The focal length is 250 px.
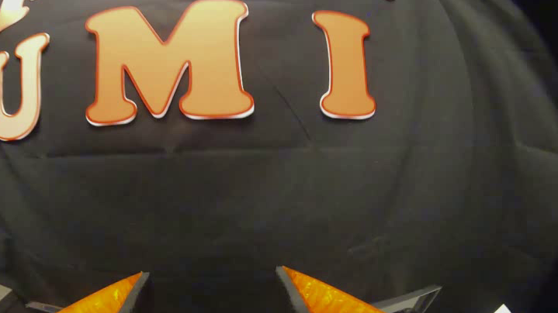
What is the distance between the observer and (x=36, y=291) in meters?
0.422

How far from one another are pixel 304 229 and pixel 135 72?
1.903 ft

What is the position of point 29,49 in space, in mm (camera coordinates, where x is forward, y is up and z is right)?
(336, 357, -608)

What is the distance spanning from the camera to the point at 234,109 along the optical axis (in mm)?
512

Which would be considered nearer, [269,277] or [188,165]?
[188,165]

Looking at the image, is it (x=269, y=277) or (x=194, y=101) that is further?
(x=269, y=277)

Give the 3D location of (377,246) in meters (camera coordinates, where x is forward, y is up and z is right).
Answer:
(0.683, -0.303, 0.324)

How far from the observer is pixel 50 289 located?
44.0 centimetres

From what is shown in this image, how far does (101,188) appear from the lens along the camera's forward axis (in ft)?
1.512

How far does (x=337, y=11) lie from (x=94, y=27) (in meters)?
0.612

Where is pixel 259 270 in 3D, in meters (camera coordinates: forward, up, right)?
(0.592, -0.342, -0.035)

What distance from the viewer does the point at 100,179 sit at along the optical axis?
0.458 meters

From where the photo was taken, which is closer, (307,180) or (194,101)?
(194,101)

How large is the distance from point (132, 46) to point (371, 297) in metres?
1.140

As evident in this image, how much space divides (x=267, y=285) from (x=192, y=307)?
235 mm

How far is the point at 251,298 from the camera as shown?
1.978 ft

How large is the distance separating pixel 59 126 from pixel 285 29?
0.598m

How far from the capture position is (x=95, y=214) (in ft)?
1.523

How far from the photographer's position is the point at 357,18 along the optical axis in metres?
0.563

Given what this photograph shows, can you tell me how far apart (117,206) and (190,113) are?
30.2 centimetres

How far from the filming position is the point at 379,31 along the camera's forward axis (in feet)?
1.922
